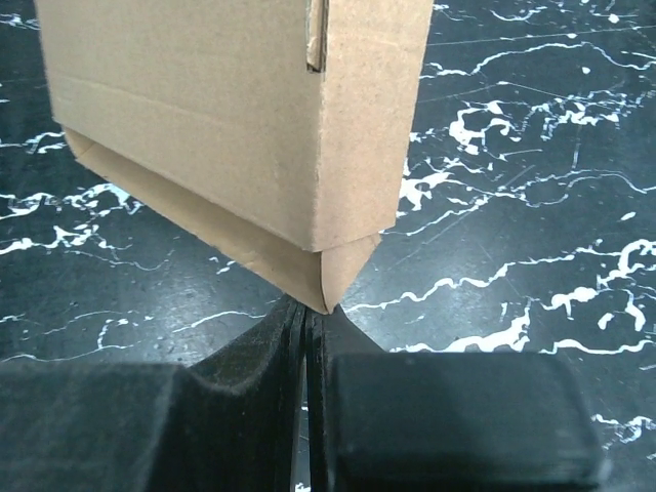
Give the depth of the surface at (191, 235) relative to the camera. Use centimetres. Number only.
22.8
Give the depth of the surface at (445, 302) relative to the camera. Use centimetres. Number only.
23.2
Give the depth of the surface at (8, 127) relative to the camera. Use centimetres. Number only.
23.0
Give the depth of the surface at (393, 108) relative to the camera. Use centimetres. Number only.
9.5
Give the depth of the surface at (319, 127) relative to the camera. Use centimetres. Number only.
8.3
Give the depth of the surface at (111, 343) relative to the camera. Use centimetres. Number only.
21.3
